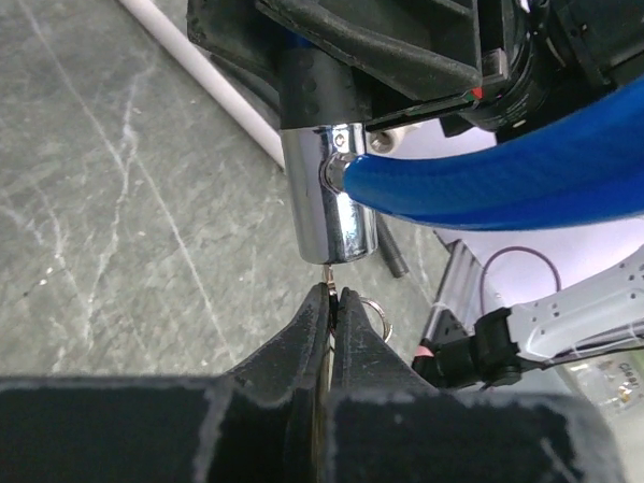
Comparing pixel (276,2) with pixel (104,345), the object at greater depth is pixel (104,345).
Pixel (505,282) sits eighty-nine centimetres from the camera.
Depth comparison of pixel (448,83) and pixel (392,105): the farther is pixel (392,105).
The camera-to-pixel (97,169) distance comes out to forty-four centimetres.
